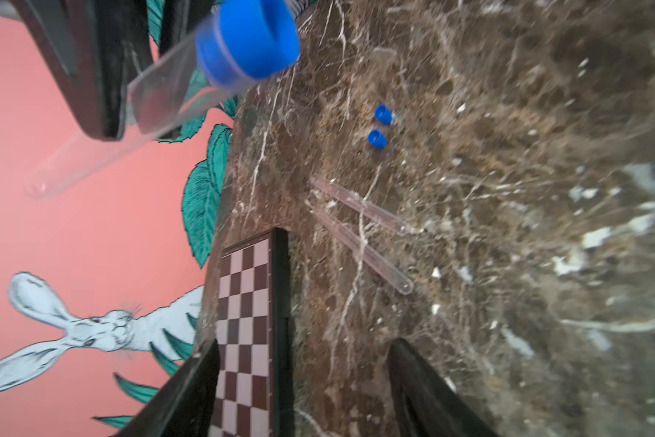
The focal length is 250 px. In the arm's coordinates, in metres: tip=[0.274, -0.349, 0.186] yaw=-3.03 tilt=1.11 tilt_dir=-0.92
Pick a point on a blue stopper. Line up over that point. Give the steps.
Blue stopper: pixel (376, 138)
Going straight down, the gripper lands at: (449, 335)
Gap right in the image ≈ -0.028 m
Gap up in the image ≈ 0.191 m
Image right, in the arm's axes = (cos(yaw), sin(yaw)) = (cos(-3.03), sin(-3.03)) = (-0.994, -0.111)
Image up, in the arm's axes = (-sin(yaw), cos(yaw)) = (0.111, -0.994)
Move = gap right × image right + gap up × image up = -0.028 × (-0.994, -0.111) + 0.191 × (0.111, -0.994) = (0.049, -0.187) m
Goal = tip + move = (0.274, -0.349) + (0.049, -0.187) = (0.323, -0.536) m
Distance to move = √(0.049² + (-0.187)²) = 0.193 m
Already lined up (within 0.02 m)? 0.193 ≥ 0.02, so no
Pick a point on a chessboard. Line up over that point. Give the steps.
Chessboard: pixel (253, 389)
Going straight down, the gripper lands at: (449, 335)
Gap right in the image ≈ -0.226 m
Gap up in the image ≈ -0.062 m
Image right, in the arm's axes = (cos(yaw), sin(yaw)) = (cos(-3.03), sin(-3.03)) = (-0.994, -0.111)
Image up, in the arm's axes = (-sin(yaw), cos(yaw)) = (0.111, -0.994)
Move = gap right × image right + gap up × image up = -0.226 × (-0.994, -0.111) + (-0.062) × (0.111, -0.994) = (0.218, 0.087) m
Goal = tip + move = (0.274, -0.349) + (0.218, 0.087) = (0.492, -0.262) m
Distance to move = √(0.218² + 0.087²) = 0.235 m
Already lined up (within 0.02 m)? 0.235 ≥ 0.02, so no
